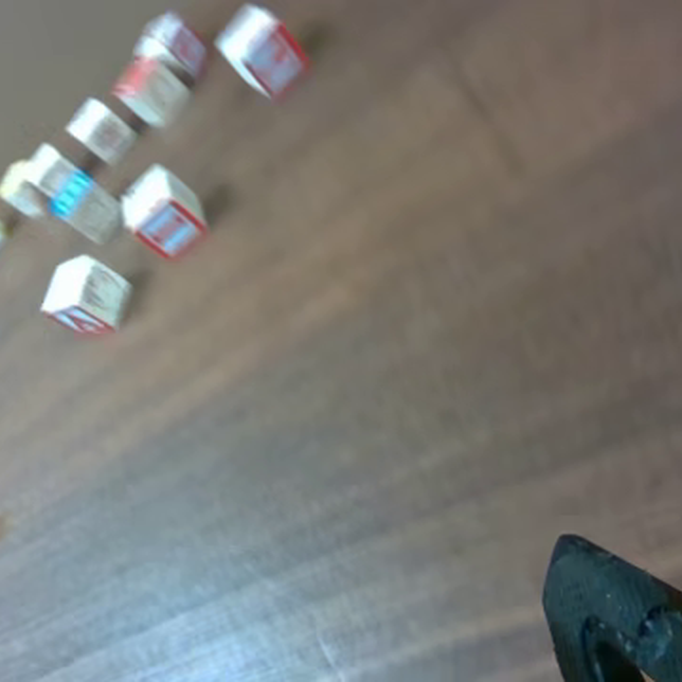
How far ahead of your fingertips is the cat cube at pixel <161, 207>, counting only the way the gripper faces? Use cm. 23.5 centimeters
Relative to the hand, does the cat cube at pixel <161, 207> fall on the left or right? left
